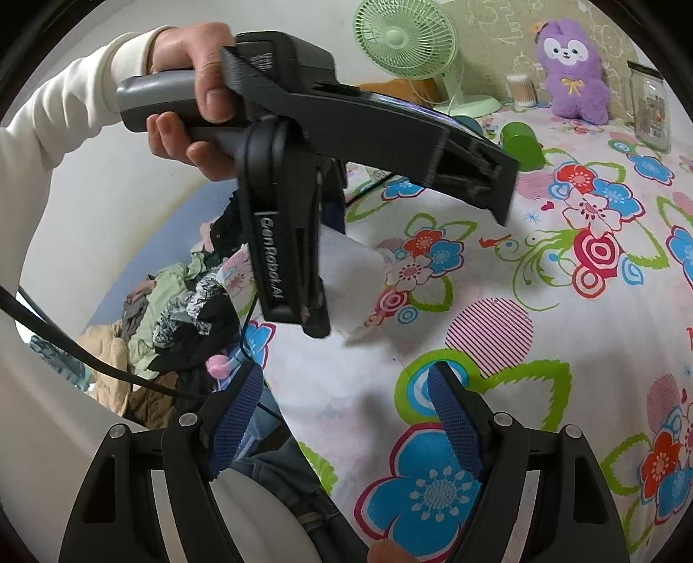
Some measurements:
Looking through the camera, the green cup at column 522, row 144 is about 8 inches away.
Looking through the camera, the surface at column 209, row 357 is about 30 inches away.
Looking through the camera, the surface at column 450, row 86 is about 16 inches away.
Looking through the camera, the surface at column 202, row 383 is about 28 inches away.
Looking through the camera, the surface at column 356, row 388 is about 7 inches away.
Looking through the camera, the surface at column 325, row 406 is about 7 inches away.
